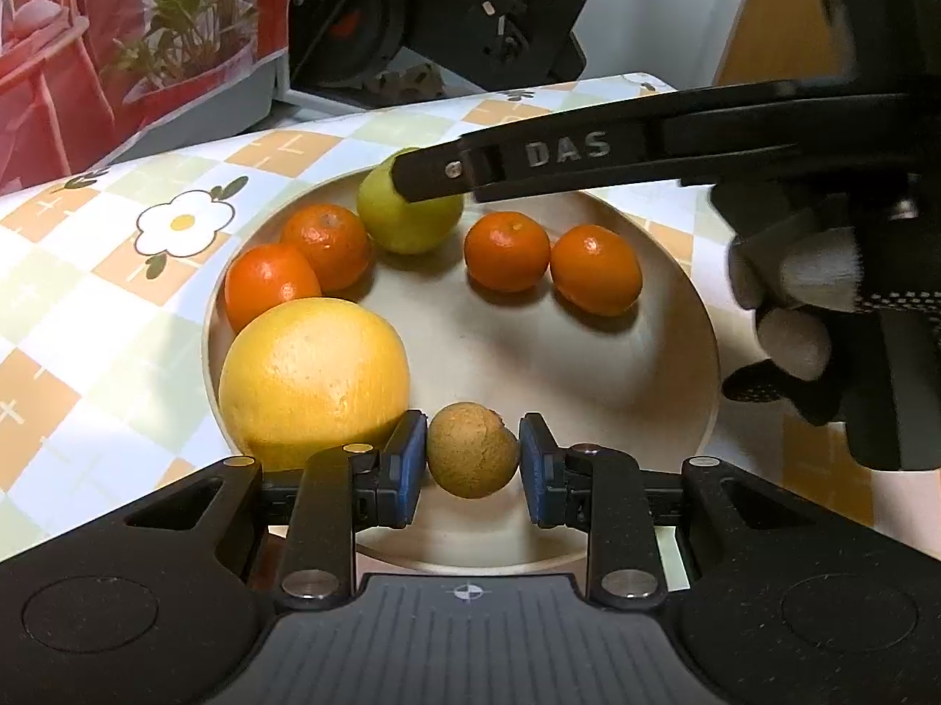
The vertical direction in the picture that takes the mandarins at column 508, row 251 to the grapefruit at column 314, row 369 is down.
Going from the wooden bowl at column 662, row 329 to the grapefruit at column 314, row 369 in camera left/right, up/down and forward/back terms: 13 centimetres to the left, 1 centimetre down and 8 centimetres back.
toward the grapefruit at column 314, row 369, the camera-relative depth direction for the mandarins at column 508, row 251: closer
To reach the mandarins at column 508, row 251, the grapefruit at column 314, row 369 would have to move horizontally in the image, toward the right.
